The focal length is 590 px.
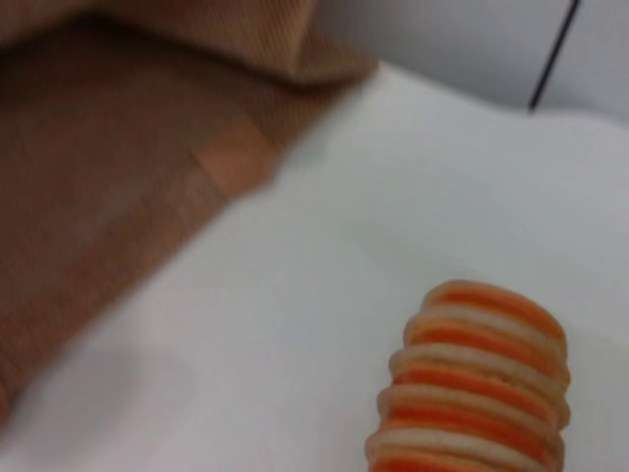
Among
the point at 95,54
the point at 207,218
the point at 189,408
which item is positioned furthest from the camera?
the point at 95,54

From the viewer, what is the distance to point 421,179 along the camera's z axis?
31.4 cm

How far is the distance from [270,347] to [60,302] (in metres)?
0.096

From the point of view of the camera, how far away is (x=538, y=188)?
1.019 ft

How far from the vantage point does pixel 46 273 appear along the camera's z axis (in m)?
0.273

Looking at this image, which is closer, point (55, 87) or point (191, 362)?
point (191, 362)

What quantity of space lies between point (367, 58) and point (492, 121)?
0.272ft

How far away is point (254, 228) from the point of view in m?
0.295

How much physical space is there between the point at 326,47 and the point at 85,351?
0.212 m

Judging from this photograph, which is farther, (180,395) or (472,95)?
(472,95)

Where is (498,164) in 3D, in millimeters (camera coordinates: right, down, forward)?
(95, -39, 319)

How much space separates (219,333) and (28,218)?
111 millimetres

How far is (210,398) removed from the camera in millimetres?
250

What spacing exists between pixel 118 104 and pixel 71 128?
29mm

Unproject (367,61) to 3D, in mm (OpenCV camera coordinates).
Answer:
(27, -104, 353)

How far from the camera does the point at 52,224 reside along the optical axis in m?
0.288

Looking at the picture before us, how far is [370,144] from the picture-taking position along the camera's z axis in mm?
328

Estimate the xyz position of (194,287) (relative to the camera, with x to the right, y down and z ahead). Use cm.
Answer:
(-5.9, 2.3, 27.7)

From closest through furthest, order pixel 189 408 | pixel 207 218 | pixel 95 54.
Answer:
1. pixel 189 408
2. pixel 207 218
3. pixel 95 54

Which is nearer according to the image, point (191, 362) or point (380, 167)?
point (191, 362)

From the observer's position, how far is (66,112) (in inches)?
13.06

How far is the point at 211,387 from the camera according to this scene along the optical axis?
0.253m

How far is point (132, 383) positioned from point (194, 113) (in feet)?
0.500
